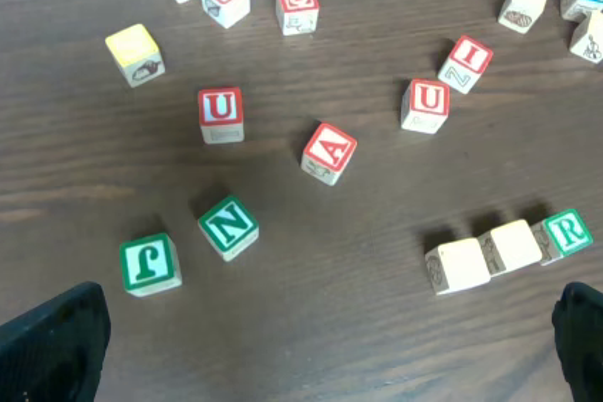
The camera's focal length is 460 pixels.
Compared with the cube near 132,46, is the green block near 228,223 on the right or the left in the picture?
Answer: right
Is the cube near 132,46 too wide to grasp if the fingers open to 7.3 cm?
Answer: no
In the robot's view, is the green block near 228,223 narrower than 7 cm?
Answer: yes
